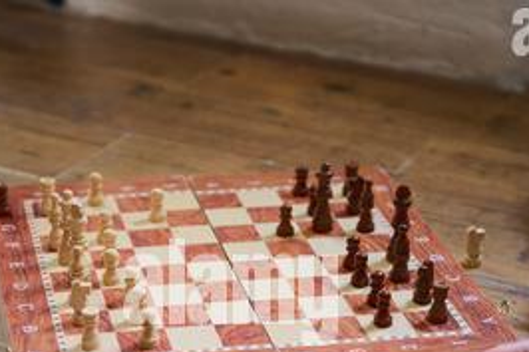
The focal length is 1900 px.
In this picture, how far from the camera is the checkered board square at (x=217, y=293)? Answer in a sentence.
It's 1.42 metres away.

